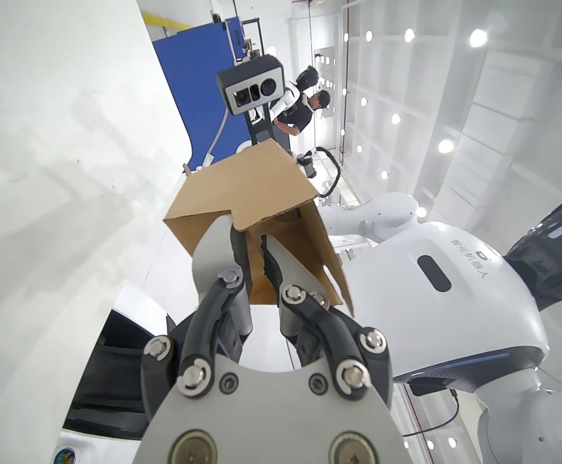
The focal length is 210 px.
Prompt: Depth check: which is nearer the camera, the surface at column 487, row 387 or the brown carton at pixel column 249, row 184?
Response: the brown carton at pixel column 249, row 184

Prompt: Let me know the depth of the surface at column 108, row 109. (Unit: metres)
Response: 0.293 metres

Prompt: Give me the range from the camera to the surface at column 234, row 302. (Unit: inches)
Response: 3.4 inches

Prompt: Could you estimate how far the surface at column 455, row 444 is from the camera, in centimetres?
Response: 360.4 centimetres

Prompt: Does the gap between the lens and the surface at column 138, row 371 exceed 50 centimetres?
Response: yes

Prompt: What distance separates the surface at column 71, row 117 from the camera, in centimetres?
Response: 23.1 centimetres

